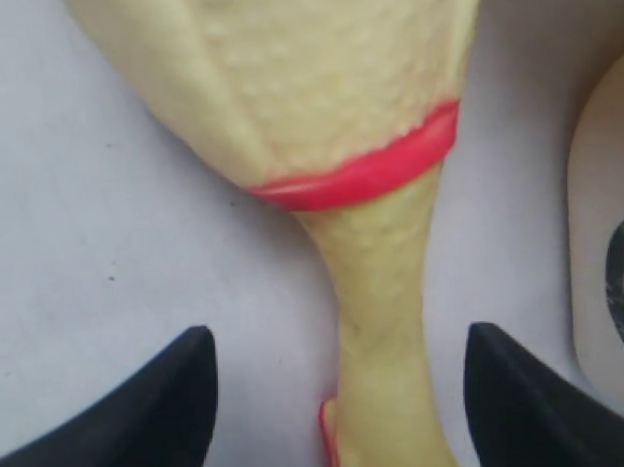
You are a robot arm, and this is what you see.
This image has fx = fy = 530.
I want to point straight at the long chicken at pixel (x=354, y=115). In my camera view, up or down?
up
